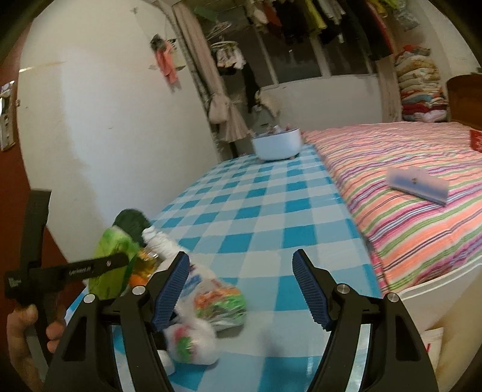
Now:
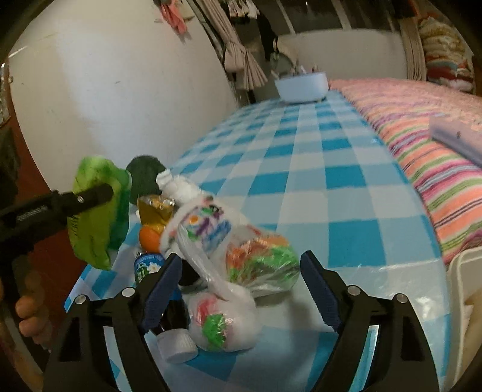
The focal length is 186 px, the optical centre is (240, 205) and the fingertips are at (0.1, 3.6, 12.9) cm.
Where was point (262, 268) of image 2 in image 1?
[219, 309]
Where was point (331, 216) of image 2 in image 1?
[282, 271]
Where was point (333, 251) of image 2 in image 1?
[279, 299]
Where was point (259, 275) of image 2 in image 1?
[217, 314]
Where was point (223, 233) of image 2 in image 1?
[194, 284]
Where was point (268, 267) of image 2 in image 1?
[223, 309]
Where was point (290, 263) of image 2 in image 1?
[239, 307]
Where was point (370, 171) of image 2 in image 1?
[323, 230]
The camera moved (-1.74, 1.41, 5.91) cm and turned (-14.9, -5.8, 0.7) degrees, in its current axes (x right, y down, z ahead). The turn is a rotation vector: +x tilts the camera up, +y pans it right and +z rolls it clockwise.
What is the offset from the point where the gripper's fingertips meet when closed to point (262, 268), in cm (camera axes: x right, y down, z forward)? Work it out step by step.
Match in image 1: (219, 309)
Lens distortion: too large to triangulate
Depth ≈ 11.8 cm
Right of the camera ≈ 1.4 cm
Down from the camera ≈ 4.2 cm
Offset = (right, down, depth) - fingertips = (1.4, 4.2, 11.8) - (0.1, 3.6, 12.9) = (1.3, 0.6, -1.1) cm
Would closing now pinch that exact spot? yes
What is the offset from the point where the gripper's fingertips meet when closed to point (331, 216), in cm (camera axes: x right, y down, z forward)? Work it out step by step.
Match in image 1: (282, 271)
Lens distortion: too large to triangulate
Depth ≈ 18.3 cm
Right of the camera ≈ 9.7 cm
Down from the camera ≈ 1.2 cm
Offset = (right, down, depth) - fingertips = (9.7, 1.2, 18.3) - (0.1, 3.6, 12.9) = (9.6, -2.4, 5.4) cm
Would closing now pinch that exact spot? no
